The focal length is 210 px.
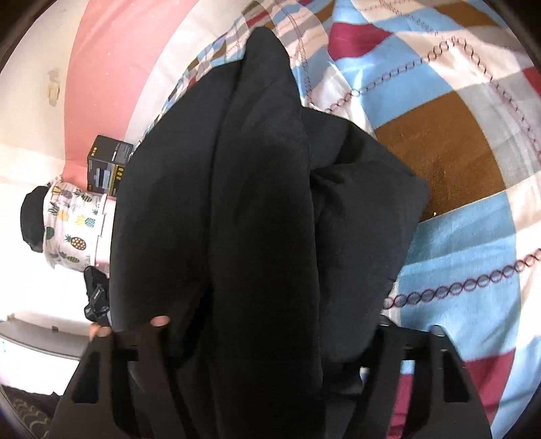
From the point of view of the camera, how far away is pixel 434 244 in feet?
0.308

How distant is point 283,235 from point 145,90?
1030 mm

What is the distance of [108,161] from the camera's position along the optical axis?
853 mm

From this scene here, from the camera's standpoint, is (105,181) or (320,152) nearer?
(320,152)

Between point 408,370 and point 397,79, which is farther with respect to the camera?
point 397,79

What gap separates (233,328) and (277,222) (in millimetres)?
50

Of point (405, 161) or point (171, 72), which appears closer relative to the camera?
point (405, 161)

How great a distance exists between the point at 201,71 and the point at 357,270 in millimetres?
727

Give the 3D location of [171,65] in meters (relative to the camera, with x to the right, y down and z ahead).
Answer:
(-0.397, -0.671, 0.592)

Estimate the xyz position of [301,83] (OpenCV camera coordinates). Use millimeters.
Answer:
(38, -173, 205)

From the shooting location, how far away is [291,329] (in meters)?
0.073

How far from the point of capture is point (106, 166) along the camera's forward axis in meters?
0.872

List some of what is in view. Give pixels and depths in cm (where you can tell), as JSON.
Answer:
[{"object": "pineapple-print cloth", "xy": [71, 223]}, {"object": "dark box", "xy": [107, 165], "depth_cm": 87.3}]

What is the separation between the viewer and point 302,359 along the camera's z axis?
67 millimetres

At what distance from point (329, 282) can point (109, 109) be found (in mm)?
1208

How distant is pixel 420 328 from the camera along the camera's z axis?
0.285ft

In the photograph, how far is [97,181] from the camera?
965 millimetres

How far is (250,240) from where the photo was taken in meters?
0.092
